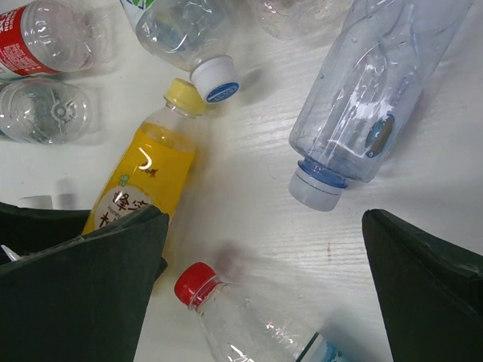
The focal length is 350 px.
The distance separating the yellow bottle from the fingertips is 5.6 inches.
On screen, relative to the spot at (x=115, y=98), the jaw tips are lower.
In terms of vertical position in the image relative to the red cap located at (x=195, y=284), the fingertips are further up.
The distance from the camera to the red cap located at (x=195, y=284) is 10.0 inches.
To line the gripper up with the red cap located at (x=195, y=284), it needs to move 2.0 inches left.
